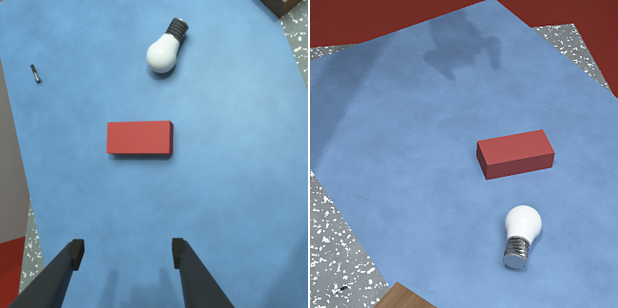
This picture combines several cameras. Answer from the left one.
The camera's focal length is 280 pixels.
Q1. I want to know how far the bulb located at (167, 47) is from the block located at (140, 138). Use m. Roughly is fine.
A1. 0.12

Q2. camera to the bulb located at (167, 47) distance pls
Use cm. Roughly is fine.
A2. 37

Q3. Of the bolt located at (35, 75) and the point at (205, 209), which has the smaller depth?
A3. point at (205, 209)

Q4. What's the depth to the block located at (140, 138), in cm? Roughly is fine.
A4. 38

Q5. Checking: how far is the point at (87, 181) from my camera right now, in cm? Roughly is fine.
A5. 42

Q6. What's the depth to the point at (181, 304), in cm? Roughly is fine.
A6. 37

